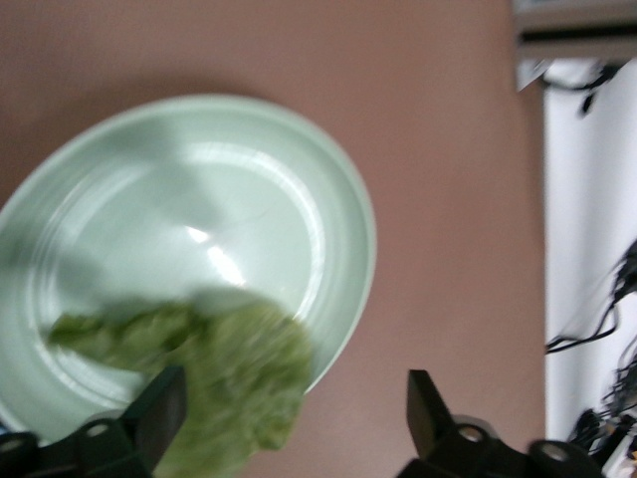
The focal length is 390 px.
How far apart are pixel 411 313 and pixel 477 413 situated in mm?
257

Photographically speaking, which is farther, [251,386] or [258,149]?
[251,386]

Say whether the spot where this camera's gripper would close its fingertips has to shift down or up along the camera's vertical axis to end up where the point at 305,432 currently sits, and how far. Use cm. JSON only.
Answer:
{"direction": "down", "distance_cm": 9.2}

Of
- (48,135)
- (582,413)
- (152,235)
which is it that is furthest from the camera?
(582,413)

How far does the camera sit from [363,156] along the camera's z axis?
0.248 metres

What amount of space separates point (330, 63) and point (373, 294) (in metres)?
0.168

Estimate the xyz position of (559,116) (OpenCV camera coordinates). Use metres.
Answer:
(0.227, -0.121, 0.365)

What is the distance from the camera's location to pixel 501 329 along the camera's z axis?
44.9 centimetres

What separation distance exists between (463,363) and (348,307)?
237 mm

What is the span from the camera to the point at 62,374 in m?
0.178

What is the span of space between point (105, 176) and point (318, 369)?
0.176 metres

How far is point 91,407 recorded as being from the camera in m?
0.192

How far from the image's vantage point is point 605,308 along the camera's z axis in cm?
65.1

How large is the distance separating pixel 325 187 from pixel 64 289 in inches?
5.36

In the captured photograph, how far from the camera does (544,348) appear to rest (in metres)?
0.554

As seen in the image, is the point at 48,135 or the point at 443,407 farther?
the point at 48,135

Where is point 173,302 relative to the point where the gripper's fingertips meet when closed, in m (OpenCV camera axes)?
(-0.067, -0.032, 0.036)

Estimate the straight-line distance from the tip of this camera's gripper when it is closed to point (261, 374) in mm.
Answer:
74

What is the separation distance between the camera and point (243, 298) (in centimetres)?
22.5

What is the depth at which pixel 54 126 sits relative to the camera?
15.4 cm

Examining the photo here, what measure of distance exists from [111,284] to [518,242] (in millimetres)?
379

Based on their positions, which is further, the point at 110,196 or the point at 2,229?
the point at 110,196

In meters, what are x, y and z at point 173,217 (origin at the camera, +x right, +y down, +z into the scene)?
(-0.071, -0.012, 0.185)

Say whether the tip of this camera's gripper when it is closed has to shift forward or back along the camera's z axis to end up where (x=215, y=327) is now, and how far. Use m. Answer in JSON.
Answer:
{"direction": "forward", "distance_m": 0.045}

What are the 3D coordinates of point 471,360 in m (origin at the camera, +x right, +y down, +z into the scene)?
(0.169, 0.133, 0.435)

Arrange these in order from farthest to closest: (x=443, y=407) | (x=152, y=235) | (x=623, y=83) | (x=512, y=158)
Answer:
1. (x=623, y=83)
2. (x=512, y=158)
3. (x=152, y=235)
4. (x=443, y=407)

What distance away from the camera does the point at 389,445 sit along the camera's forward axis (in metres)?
0.398
